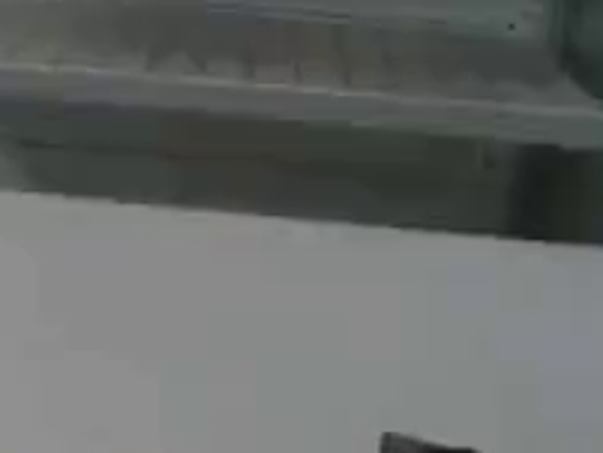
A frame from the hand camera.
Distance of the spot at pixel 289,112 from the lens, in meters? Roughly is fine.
1.12 meters

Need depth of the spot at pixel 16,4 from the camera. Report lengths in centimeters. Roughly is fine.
136 centimeters

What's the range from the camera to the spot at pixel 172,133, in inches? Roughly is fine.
59 inches

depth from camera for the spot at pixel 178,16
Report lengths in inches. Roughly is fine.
54 inches

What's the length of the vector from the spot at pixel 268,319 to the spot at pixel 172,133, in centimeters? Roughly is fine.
103 centimeters

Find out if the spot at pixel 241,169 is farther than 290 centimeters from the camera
no

